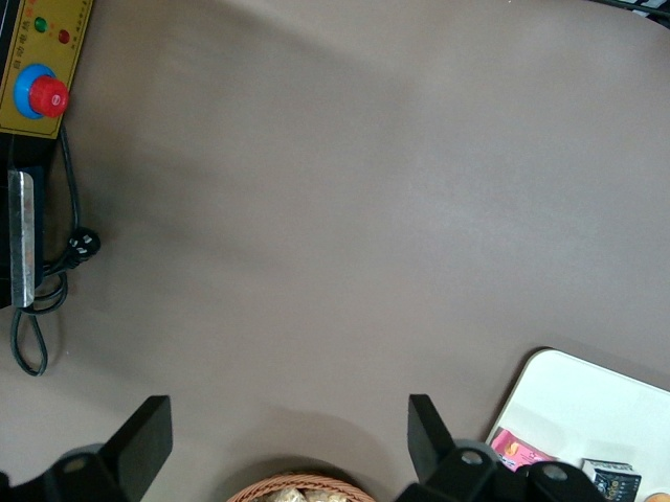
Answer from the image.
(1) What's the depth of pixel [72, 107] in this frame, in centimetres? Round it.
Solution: Approx. 48 centimetres
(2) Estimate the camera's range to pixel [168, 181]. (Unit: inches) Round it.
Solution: Approx. 20 inches
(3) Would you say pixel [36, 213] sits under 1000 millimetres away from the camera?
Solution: Yes
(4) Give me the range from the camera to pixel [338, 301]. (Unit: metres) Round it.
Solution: Approx. 0.52 metres
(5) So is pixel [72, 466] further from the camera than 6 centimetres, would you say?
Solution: Yes
